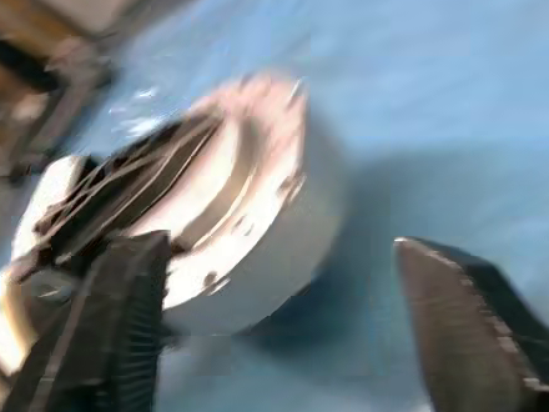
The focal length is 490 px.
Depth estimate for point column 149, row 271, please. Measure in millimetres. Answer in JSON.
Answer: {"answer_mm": 83}
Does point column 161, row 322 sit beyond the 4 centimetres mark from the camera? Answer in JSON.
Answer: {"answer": true}
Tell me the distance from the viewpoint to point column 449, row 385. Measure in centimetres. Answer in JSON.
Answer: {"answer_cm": 8.4}
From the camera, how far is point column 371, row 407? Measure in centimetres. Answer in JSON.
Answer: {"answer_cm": 14.5}
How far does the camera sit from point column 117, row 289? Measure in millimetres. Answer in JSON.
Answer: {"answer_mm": 73}
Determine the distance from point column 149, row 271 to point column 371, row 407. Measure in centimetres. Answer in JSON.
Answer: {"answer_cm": 9.2}
